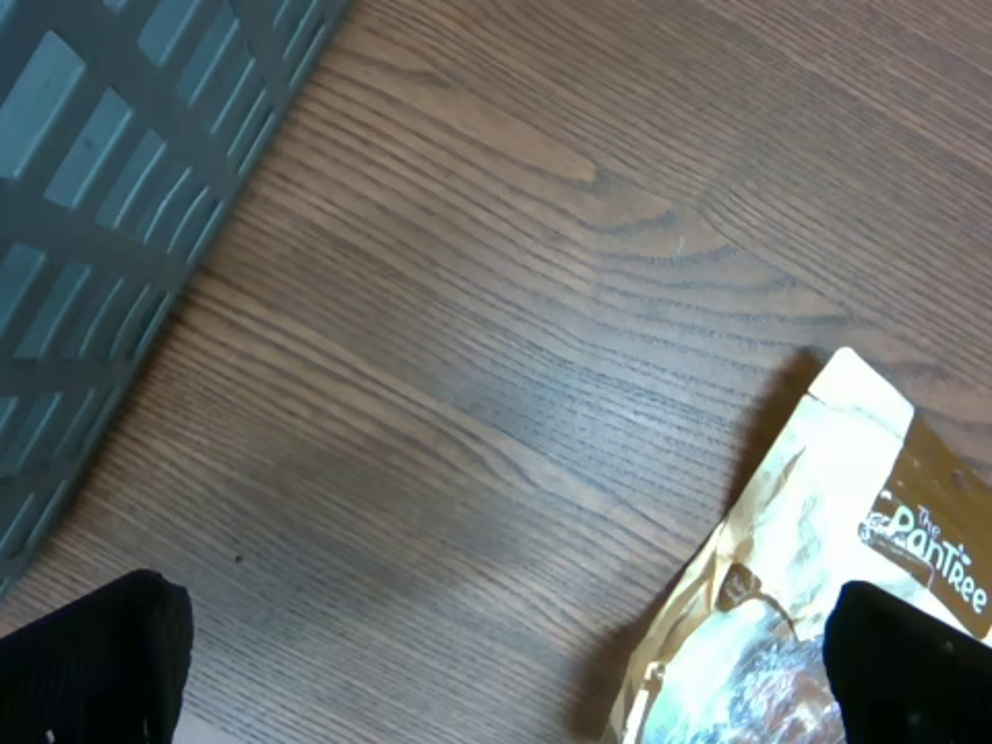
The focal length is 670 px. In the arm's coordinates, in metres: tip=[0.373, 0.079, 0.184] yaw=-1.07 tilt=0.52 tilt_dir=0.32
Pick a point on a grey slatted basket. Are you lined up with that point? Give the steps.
Grey slatted basket: pixel (34, 182)
Spot straight below the gripper: (454, 476)
Gap right in the image ≈ -0.090 m
Gap up in the image ≈ 0.073 m
Image right, in the arm's axes = (cos(yaw), sin(yaw)) = (cos(-1.07), sin(-1.07)) = (0.480, -0.877)
Image up, in the arm's axes = (-sin(yaw), cos(yaw)) = (0.877, 0.480)
Move = gap right × image right + gap up × image up = -0.090 × (0.480, -0.877) + 0.073 × (0.877, 0.480) = (0.021, 0.114) m
New position = tip + move = (0.373, 0.079) + (0.021, 0.114) = (0.394, 0.193) m
Length of the move = √(0.021² + 0.114²) = 0.116 m
Lined up (within 0.02 m)? 0.116 ≥ 0.02, so no
